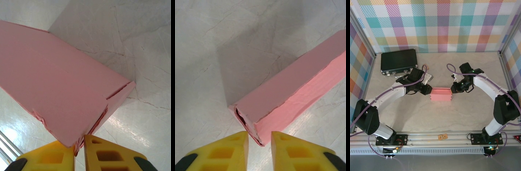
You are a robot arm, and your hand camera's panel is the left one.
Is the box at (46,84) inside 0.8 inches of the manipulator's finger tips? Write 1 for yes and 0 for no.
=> 0
